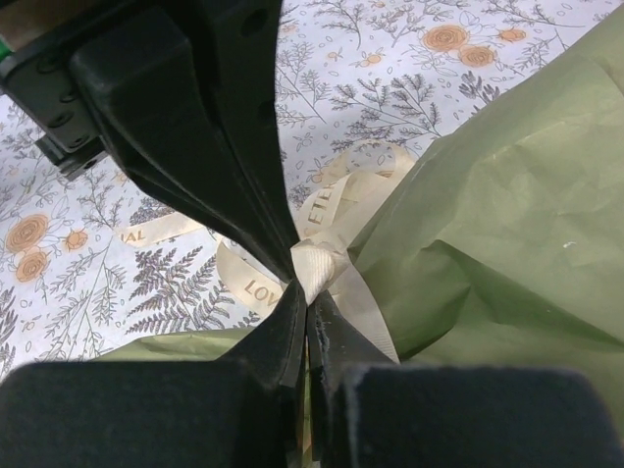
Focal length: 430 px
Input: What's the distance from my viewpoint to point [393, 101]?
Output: 350mm.
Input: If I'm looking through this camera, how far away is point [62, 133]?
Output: 108mm.
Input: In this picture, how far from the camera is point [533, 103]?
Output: 153mm.
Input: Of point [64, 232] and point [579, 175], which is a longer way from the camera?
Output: Point [64, 232].
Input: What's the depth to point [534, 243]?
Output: 145mm.
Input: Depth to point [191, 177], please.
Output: 120mm.
